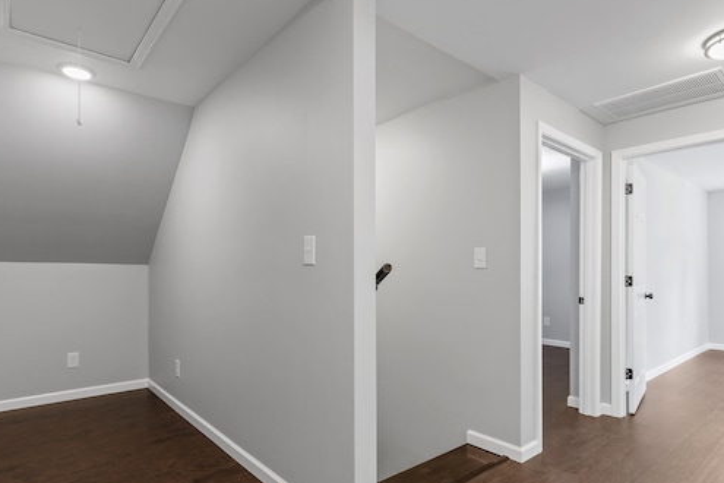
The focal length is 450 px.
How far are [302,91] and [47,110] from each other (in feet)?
6.06

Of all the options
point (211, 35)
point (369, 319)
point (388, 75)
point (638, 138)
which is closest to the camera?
point (369, 319)

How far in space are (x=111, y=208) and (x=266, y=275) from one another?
6.46 feet

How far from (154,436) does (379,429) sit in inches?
63.0

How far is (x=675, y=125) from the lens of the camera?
3.25 metres

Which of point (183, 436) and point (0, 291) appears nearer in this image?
point (183, 436)

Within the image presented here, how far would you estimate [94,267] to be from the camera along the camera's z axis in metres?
3.88

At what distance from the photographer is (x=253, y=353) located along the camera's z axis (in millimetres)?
2412

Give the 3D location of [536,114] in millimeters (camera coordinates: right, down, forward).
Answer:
(1061, -767, 2819)

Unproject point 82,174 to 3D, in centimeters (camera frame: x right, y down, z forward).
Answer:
(-201, -47, 322)

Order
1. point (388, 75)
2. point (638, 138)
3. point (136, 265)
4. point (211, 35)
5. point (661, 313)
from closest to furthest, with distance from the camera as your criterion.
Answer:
1. point (211, 35)
2. point (388, 75)
3. point (638, 138)
4. point (136, 265)
5. point (661, 313)

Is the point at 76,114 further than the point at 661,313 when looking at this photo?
No

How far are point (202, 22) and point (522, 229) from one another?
1980 mm

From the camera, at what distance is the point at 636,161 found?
149 inches

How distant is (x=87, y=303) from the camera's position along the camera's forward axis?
12.6 ft

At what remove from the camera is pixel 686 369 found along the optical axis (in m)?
5.14

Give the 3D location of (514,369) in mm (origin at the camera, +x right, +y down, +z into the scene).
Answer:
(877, 744, 2576)

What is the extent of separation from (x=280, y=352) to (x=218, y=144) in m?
1.43

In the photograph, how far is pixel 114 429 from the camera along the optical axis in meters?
3.02

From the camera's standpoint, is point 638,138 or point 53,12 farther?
point 638,138

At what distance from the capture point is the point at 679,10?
6.87 feet

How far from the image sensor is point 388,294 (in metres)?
3.37

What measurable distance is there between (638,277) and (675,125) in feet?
3.75
